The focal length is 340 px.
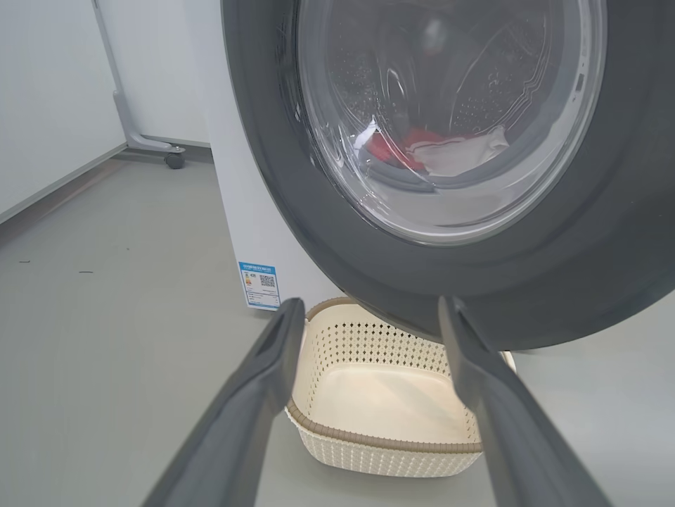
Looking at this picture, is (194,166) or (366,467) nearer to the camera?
(366,467)

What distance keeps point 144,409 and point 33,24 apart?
86.3 cm

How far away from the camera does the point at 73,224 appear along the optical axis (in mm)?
865

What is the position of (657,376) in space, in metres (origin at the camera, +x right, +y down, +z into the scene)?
(0.542, 0.207, 0.517)

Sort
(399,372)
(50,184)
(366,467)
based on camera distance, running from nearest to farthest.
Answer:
(366,467), (399,372), (50,184)

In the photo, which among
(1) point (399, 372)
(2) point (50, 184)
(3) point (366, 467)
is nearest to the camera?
(3) point (366, 467)

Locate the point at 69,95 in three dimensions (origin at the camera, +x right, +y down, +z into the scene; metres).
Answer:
(-0.641, -0.380, 0.873)

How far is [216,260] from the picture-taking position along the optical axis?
0.77 meters

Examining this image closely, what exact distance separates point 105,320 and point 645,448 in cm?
87.3

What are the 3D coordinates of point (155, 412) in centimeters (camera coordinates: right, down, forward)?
(-25.3, 22.2, 48.8)

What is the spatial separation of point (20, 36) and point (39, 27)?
0.145 ft

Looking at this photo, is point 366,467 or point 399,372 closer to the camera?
point 366,467

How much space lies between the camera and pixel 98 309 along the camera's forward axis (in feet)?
2.12

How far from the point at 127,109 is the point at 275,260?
823 mm

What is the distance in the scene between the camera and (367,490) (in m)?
0.41

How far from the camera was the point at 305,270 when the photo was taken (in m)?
0.53

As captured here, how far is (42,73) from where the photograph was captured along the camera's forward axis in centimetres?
81.0

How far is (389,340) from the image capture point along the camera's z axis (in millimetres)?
506

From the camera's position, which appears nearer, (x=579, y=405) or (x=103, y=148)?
(x=579, y=405)

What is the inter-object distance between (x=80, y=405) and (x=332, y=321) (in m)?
0.38

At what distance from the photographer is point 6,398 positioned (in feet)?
1.64

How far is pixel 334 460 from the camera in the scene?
395 mm

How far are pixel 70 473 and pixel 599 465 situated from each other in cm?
67.8
